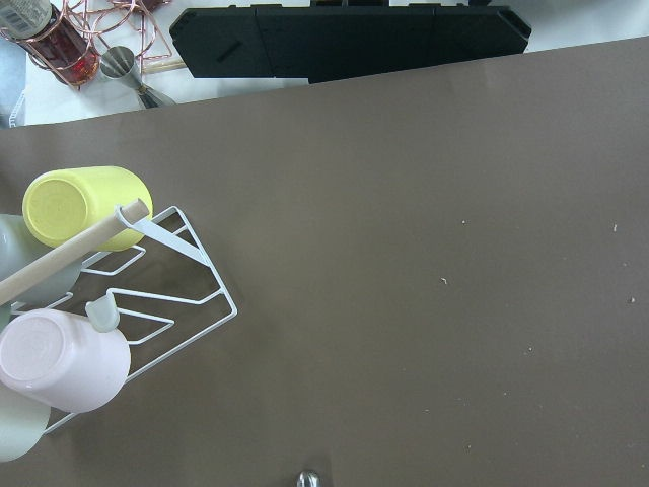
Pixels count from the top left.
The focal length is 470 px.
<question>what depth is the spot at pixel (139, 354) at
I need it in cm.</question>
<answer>47.2cm, roughly.</answer>
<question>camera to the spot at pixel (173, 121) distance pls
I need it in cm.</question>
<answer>Roughly 52.6cm from the viewpoint.</answer>
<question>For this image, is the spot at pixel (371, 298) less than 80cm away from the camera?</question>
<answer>Yes</answer>
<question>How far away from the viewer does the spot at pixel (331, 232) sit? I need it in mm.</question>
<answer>I'd say 486mm.</answer>
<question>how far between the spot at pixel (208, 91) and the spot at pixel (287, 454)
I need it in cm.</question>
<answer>I'd say 47.0cm.</answer>
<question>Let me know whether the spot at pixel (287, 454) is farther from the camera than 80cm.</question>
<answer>No</answer>
